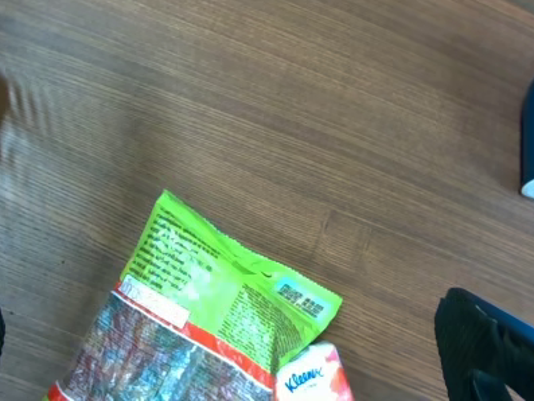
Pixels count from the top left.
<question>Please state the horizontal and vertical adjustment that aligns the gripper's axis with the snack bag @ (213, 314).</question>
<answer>Left 0.2 inches, down 5.2 inches.</answer>
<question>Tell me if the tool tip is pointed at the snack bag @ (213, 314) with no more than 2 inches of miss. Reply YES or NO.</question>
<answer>NO</answer>
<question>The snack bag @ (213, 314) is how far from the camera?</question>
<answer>About 10.6 inches.</answer>
